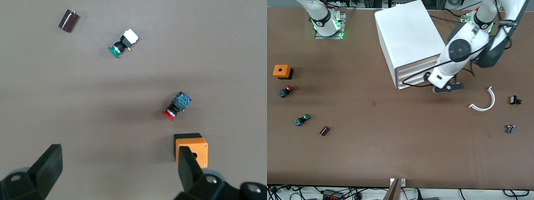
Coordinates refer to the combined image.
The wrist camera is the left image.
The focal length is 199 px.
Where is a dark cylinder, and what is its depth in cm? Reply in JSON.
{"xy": [68, 20], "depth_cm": 49.6}
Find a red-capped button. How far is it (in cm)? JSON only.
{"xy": [176, 106], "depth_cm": 53.9}
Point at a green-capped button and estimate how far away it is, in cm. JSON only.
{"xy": [122, 44], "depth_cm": 50.7}
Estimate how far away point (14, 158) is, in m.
0.579
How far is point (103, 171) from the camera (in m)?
0.590
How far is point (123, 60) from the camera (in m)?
0.537
